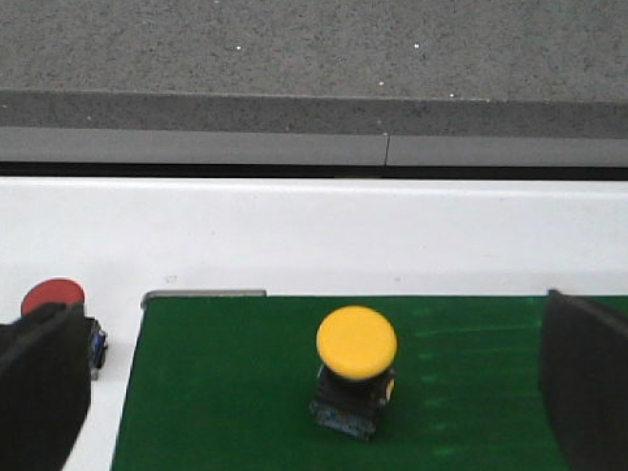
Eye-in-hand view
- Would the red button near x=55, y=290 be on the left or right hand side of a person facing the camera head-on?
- Right
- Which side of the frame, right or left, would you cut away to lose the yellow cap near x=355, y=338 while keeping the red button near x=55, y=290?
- Right
